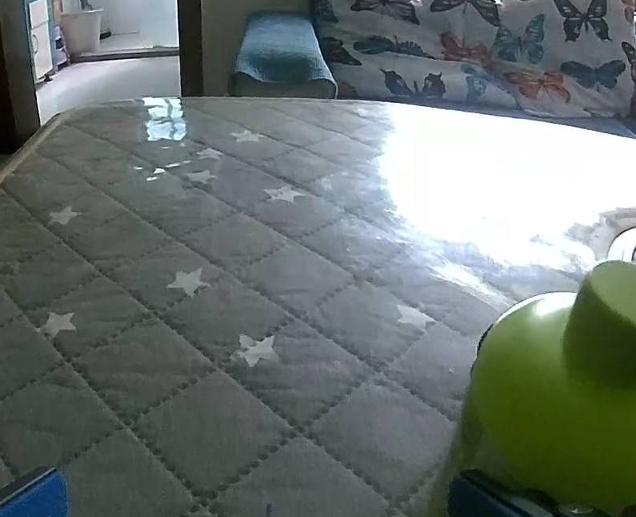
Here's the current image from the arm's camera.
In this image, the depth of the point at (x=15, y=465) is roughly 20.4cm.
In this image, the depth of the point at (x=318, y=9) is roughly 171.5cm.
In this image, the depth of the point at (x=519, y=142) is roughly 54.8cm.
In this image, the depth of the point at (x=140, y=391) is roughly 24.5cm.
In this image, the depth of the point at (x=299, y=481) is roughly 21.0cm.
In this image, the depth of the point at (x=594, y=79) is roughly 176.5cm.
